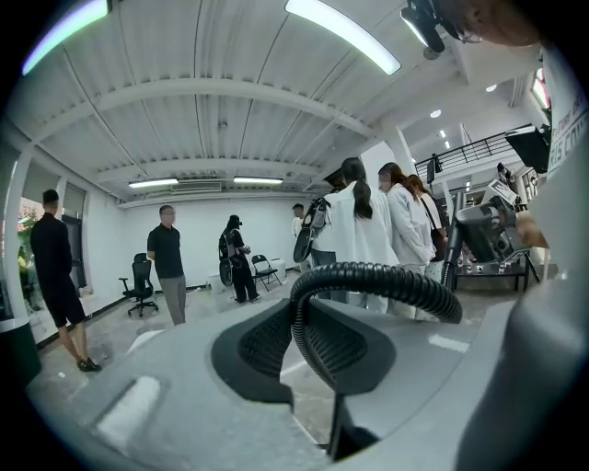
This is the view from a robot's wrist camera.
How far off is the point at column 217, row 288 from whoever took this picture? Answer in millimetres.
2801 millimetres
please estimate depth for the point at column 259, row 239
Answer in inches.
154.1 inches
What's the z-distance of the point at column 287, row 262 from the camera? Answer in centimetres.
427.0 centimetres
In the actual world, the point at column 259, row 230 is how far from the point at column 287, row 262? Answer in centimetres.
133.6 centimetres
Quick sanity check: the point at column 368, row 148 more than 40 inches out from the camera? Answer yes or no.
yes
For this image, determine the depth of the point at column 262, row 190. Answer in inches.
157.9 inches
